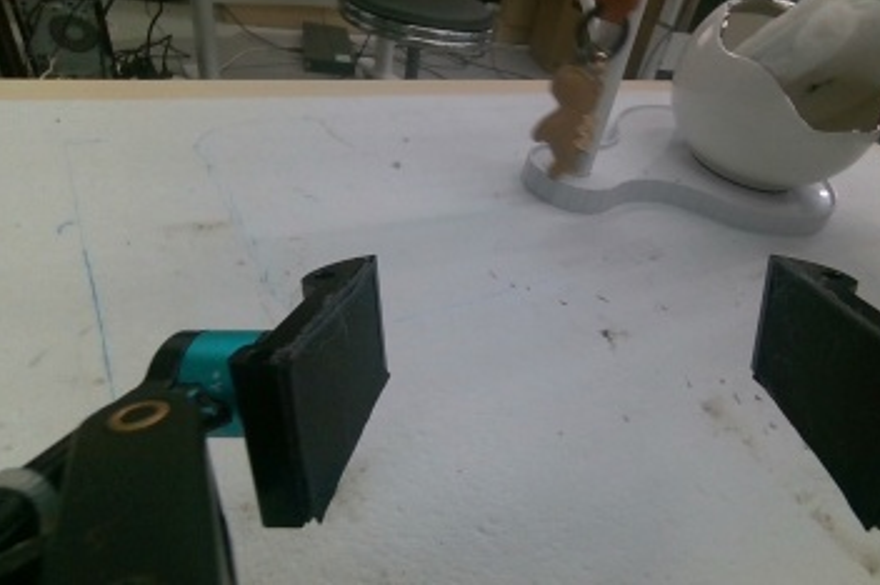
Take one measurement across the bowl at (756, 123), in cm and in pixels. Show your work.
Actual span ~ 12.5 cm
Opposite edges: (693, 37), (844, 168)
Span in pixels = sqrt((844 - 693)**2 + (168 - 37)**2) = 200 px
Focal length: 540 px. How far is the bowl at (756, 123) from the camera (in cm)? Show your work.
Depth = focal length * actual span / span in pixels = 540 * 12.5 / 200 = 33.8 cm
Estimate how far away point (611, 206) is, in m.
0.326
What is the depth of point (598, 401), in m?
0.206
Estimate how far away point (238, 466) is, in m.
0.151
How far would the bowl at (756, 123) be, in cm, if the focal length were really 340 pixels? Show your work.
Depth = focal length * actual span / span in pixels = 340 * 12.5 / 200 = 21.2 cm
